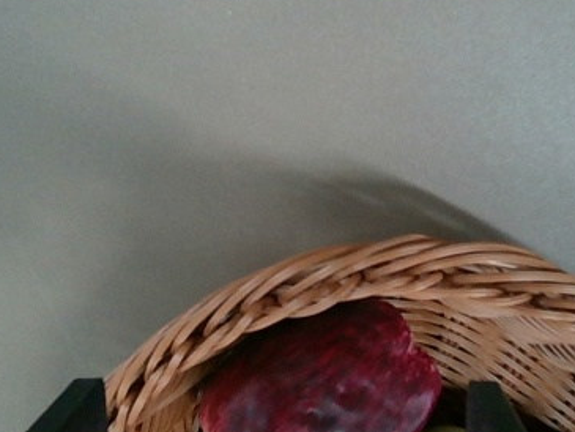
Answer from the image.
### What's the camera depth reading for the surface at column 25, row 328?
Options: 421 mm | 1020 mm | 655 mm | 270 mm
270 mm

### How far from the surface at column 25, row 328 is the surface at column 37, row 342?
8 mm

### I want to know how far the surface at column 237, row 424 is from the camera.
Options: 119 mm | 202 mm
202 mm

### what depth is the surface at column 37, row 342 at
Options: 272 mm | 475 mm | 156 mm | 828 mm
272 mm

